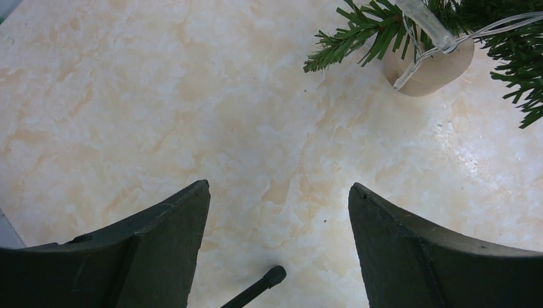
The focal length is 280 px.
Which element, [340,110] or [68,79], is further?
[68,79]

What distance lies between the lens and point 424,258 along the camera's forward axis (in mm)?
71

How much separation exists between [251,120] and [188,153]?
0.094 meters

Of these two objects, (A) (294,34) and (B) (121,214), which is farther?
(B) (121,214)

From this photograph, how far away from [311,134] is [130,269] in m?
0.281

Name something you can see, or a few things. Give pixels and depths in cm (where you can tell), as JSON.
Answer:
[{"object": "clear light string", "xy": [461, 38]}, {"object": "thin black rod", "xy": [259, 289], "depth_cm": 30.4}]

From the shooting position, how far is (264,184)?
0.343m

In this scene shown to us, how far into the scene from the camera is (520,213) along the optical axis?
0.980 ft

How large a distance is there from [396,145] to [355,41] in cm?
20.5

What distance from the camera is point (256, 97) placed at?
348mm

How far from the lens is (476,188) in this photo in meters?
0.306

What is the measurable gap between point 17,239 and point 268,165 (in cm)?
39.1

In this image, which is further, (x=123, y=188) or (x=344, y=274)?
(x=123, y=188)

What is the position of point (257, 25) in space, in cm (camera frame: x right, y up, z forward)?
(-2.3, 16.3, 35.1)

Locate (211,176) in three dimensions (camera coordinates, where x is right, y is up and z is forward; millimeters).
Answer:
(-82, -29, 354)

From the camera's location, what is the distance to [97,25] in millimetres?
387

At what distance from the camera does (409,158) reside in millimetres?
319

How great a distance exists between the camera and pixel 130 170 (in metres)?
0.371
